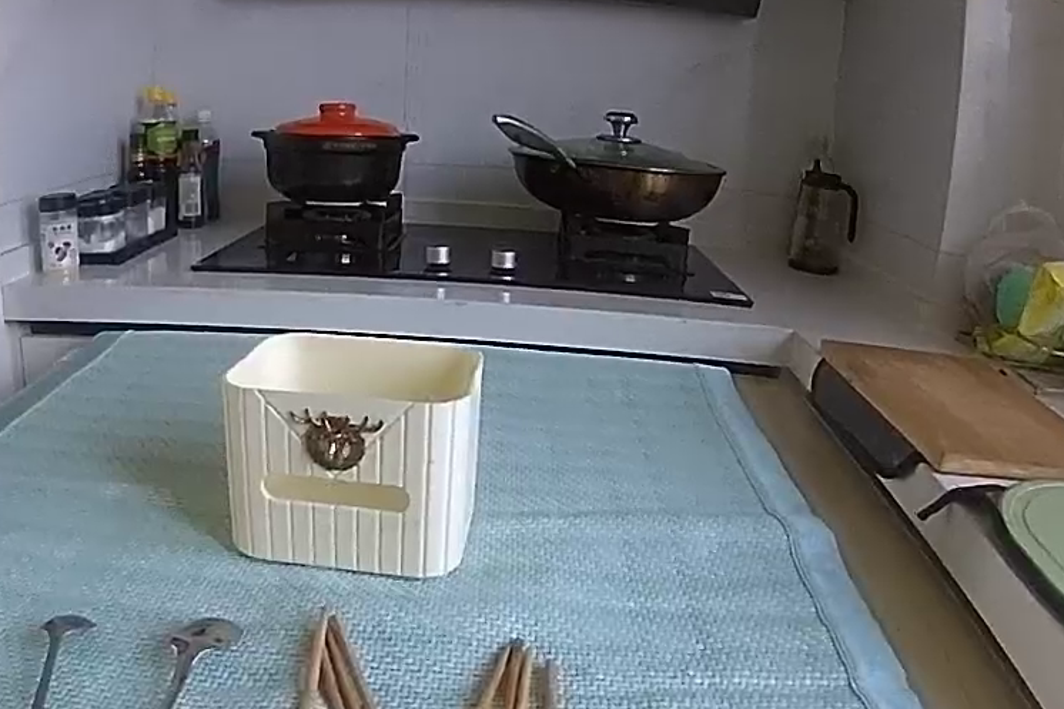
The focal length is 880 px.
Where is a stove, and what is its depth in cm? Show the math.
Position in the image: (304, 238)
Endpoints: (254, 231), (712, 262)
Apparent span = sqrt((712 - 254)^2 + (262 - 231)^2) = 459 px
Actual span: about 70.9 cm
Distance from the camera = focal length * actual span / apparent span = 880 * 70.9 / 459 = 135.9 cm
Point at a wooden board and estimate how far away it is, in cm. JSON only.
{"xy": [954, 405], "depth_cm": 70.9}
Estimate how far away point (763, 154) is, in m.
1.439
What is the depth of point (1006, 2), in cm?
86.0
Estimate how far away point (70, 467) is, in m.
0.706
